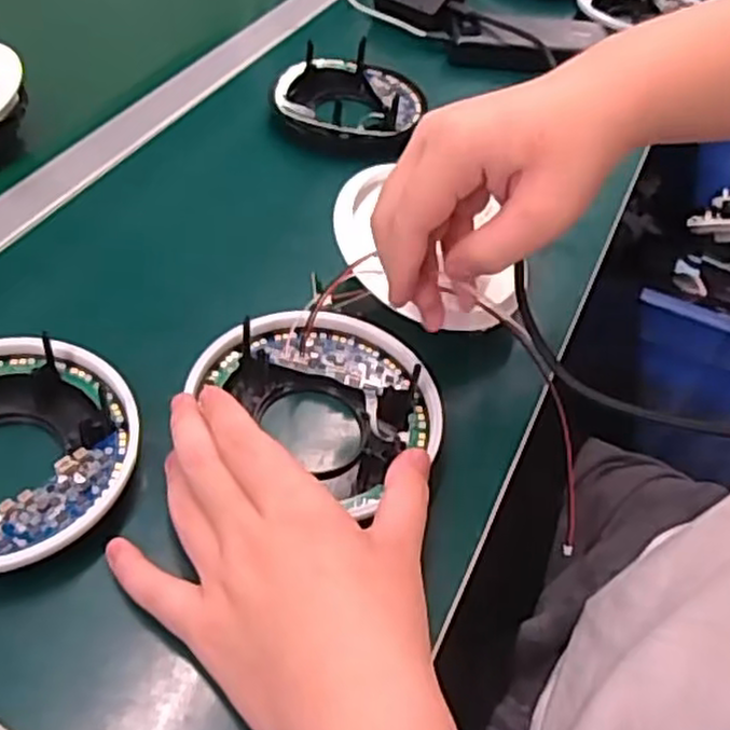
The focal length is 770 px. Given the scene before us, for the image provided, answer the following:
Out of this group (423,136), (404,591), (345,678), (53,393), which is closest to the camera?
(345,678)

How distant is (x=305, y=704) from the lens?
0.285 metres

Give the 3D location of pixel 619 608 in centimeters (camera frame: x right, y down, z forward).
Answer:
(12.4, 11.9, 39.9)

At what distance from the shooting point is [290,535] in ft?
1.043

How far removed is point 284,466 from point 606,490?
0.308m

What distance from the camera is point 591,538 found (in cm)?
53.9

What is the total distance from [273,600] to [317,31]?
1.955 feet

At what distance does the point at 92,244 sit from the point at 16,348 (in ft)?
0.390

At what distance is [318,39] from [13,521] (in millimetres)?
556

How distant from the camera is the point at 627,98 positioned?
36.1 cm

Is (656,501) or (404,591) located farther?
(656,501)

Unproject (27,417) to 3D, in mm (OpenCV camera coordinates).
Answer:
(-178, 28, 398)

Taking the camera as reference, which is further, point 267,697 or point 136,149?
point 136,149

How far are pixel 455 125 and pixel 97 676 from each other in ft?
0.939

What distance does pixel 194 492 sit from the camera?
34.3cm

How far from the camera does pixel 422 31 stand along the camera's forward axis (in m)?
0.725

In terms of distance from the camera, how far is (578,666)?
41.1cm

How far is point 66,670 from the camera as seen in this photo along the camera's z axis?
329 millimetres

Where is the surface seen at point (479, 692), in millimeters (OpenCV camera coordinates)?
(69, 199, 494)

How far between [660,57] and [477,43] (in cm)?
36.9

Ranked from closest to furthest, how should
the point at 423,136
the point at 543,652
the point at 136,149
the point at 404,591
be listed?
1. the point at 404,591
2. the point at 423,136
3. the point at 543,652
4. the point at 136,149

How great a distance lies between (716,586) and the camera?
32.2cm

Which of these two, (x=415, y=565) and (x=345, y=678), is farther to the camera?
(x=415, y=565)
